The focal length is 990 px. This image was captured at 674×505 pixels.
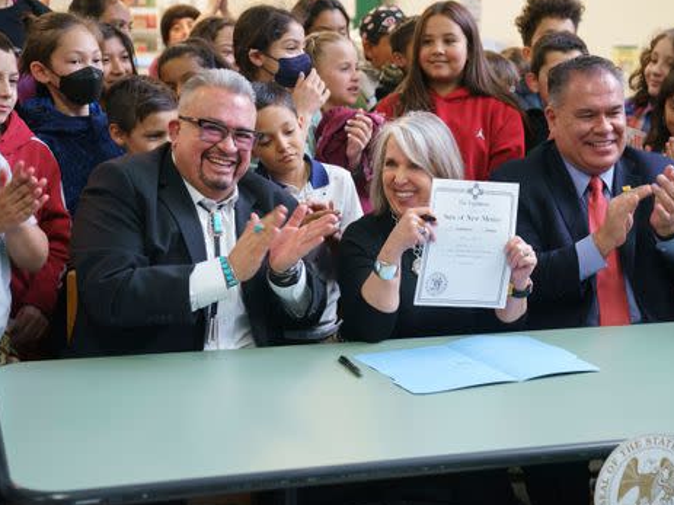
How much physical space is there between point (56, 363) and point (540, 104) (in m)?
2.98

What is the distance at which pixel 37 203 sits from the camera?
2395 millimetres

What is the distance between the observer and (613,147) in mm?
3006

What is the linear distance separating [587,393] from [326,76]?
2.21m

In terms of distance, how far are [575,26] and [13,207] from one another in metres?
3.62

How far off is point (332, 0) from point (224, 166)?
2.68 m

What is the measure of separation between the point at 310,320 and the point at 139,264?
510 mm

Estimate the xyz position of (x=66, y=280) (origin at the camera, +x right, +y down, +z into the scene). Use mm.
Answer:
(-779, 79, 2906)

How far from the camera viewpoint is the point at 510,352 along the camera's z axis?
2476mm

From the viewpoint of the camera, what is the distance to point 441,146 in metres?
2.85

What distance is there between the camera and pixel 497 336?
104 inches

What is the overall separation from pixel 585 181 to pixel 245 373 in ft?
4.40

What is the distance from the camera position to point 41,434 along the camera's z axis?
6.25ft

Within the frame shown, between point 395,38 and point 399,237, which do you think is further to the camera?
point 395,38

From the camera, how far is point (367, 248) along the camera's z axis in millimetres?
2749

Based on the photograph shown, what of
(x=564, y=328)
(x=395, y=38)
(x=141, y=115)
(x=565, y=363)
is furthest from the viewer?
(x=395, y=38)

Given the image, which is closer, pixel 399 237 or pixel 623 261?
pixel 399 237

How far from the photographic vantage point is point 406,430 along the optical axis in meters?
1.96

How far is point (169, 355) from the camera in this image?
8.03 feet

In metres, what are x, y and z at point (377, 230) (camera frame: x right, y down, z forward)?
(0.11, -0.06, 2.80)

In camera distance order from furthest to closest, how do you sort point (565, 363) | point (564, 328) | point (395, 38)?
point (395, 38) > point (564, 328) > point (565, 363)

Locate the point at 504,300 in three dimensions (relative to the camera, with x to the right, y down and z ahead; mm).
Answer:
(437, 125, 2581)
